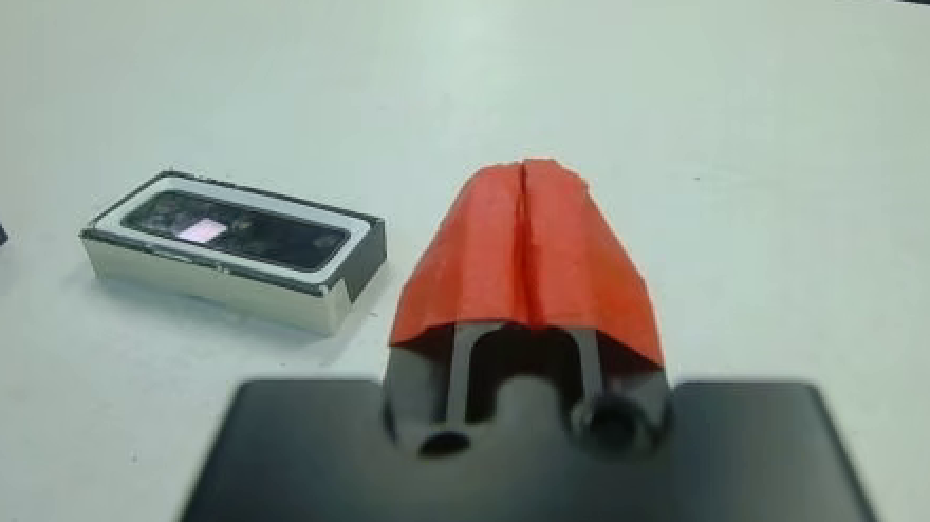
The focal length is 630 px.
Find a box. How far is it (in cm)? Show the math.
Pixel: (237, 246)
Endpoints: (100, 217), (370, 280)
Apparent size = √((370 − 100)² + (280 − 217)²) = 277 px
True size ≈ 10.9 cm
Depth = focal length × true size / apparent size = 630 × 10.9 / 277 = 24.8 cm
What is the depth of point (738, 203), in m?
0.32
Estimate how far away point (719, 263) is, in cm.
27.9
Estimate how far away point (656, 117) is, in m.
0.39
